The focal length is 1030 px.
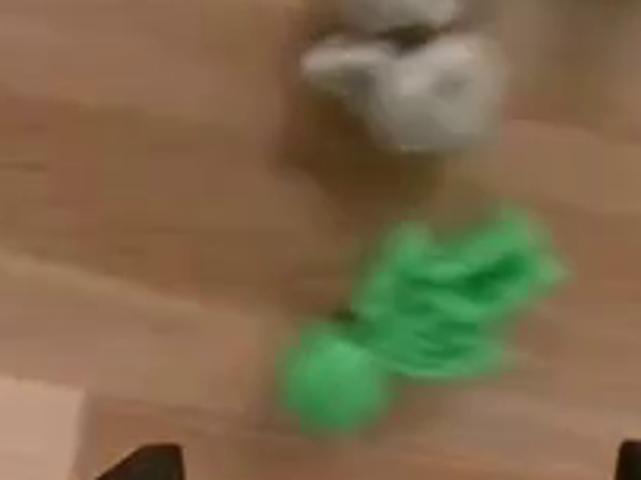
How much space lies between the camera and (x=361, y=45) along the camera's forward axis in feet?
0.372

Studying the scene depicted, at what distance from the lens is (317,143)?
12.0cm

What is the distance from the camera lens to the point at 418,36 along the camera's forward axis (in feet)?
0.373

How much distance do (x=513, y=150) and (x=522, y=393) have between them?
0.032 m

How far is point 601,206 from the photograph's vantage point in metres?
0.123

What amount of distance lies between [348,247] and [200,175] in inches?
0.78

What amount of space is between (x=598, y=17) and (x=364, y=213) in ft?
0.112

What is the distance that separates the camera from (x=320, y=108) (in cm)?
11.9

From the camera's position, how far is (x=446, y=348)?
0.120 m

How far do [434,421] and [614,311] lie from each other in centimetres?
2.7

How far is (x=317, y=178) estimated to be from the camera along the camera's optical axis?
121 mm

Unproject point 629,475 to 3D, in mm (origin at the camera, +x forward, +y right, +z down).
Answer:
(100, 31, 23)

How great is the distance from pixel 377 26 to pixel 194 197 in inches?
1.14

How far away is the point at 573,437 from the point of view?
13.3 centimetres

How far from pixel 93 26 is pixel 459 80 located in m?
0.041

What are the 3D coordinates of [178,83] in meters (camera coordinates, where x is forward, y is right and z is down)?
(0.117, -0.016, -0.018)

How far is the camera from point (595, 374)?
0.130 metres

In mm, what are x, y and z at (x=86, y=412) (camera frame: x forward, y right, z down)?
(131, -30, 22)
